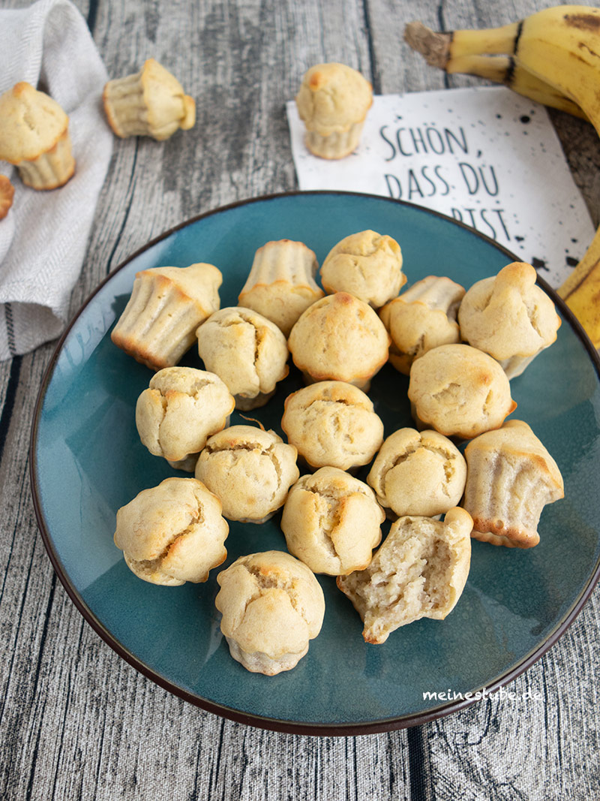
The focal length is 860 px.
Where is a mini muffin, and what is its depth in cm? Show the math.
Location: (412, 574)
Endpoints: (362, 621), (469, 520)
Span in pixels = √((469 − 362)² + (621 − 520)²) = 147 px
Real span ≈ 5.6 cm
Depth = focal length × real span ÷ span in pixels = 860 × 5.6 ÷ 147 = 32.8 cm
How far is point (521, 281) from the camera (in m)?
0.36
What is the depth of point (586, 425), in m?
0.38
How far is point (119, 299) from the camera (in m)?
0.40
